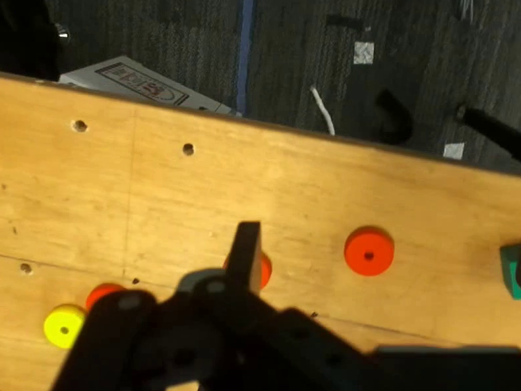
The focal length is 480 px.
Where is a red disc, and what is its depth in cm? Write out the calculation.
Location: (368, 248)
Edges: (344, 251), (393, 251)
Size in pixels = 393 − 344 = 49 px
Physical size ≈ 3.6 cm
Distance = focal length × physical size / size in pixels = 480 × 3.6 / 49 = 35.3 cm
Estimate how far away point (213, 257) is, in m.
0.379
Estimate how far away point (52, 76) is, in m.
1.216
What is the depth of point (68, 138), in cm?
35.6
